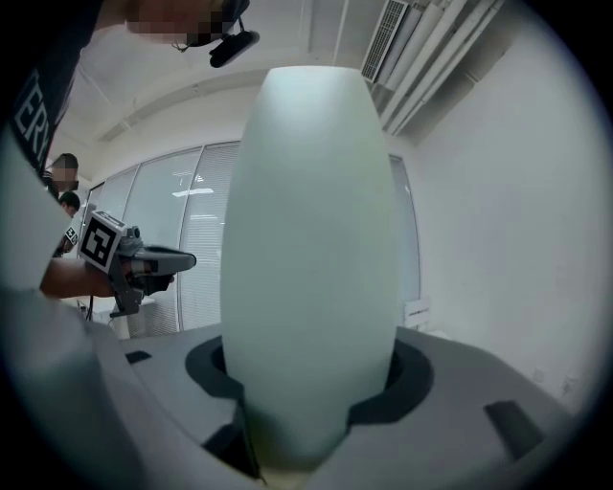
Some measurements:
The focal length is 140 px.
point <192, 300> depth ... 92.0 cm
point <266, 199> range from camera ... 5.6 cm
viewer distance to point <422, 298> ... 114.7 cm
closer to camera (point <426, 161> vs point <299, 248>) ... point <299, 248>
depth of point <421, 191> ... 131.7 cm
